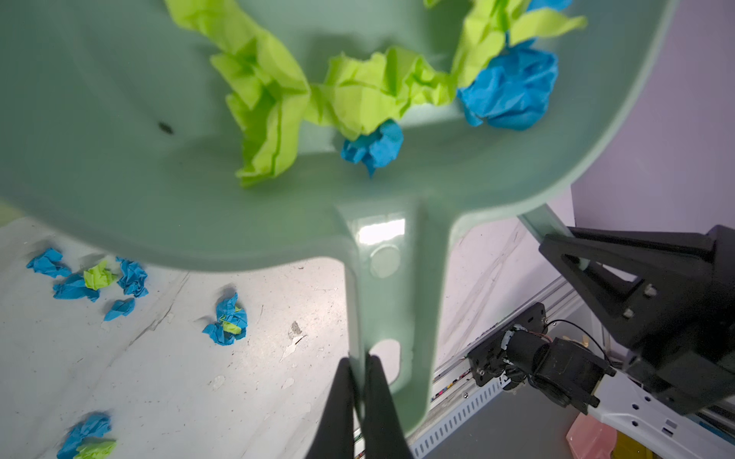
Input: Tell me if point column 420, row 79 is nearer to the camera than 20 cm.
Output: Yep.
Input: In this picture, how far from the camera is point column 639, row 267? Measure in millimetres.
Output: Somewhere near 160 mm.
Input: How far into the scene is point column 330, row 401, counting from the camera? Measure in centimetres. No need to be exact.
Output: Maybe 7 cm.
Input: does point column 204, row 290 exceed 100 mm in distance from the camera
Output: Yep.
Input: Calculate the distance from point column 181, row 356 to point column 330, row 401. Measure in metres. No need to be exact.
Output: Around 0.31 m.
